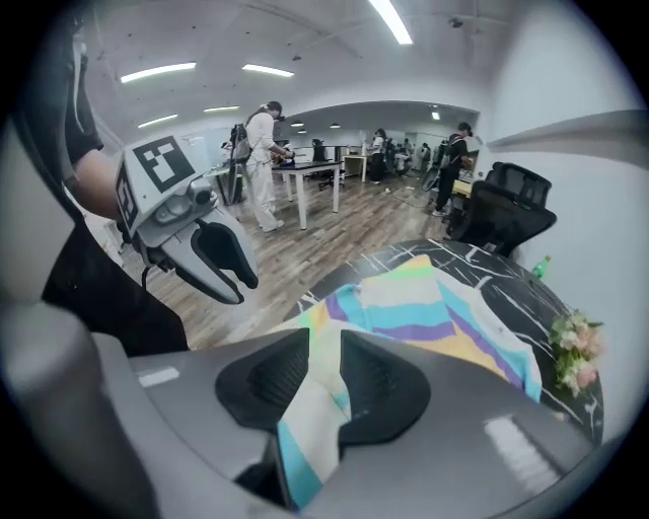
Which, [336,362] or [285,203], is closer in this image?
[336,362]

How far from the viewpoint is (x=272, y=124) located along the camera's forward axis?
1.250m

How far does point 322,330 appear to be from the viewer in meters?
0.199

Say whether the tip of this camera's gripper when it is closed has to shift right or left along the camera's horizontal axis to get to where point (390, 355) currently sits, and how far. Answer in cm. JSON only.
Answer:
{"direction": "right", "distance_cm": 3.9}

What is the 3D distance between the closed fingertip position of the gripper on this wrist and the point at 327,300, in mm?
131

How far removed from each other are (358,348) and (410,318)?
149 millimetres

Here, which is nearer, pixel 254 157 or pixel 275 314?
pixel 275 314

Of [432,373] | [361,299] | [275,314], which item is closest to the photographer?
[432,373]

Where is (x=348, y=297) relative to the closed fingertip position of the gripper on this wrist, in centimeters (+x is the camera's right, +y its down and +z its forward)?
(4.0, 1.7, 13.5)

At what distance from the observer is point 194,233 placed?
0.133 m

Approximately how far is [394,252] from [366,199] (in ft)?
9.321

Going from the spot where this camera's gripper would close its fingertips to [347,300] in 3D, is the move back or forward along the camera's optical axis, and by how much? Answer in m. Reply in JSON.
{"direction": "forward", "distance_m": 0.130}

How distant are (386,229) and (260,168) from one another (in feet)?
5.510

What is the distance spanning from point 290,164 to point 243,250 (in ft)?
6.312

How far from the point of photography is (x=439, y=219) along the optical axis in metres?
2.206

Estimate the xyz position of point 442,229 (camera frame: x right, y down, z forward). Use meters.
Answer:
(1.686, -0.363, 1.930)

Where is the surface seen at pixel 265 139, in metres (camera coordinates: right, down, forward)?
(-0.637, -1.168, 1.276)

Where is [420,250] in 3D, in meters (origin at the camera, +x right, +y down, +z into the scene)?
(0.235, -0.009, 0.355)

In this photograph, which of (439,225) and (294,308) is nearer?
(294,308)

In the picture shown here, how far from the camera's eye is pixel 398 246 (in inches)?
14.69

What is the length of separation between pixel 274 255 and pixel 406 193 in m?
3.413

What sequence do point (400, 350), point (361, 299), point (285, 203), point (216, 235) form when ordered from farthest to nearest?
point (285, 203), point (361, 299), point (216, 235), point (400, 350)

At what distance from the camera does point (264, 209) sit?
5.624 ft

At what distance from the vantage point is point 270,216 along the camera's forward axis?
5.905 ft

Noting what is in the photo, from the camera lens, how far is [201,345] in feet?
2.523

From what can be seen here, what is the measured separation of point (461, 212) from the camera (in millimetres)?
942

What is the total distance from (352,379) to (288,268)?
134.8 centimetres
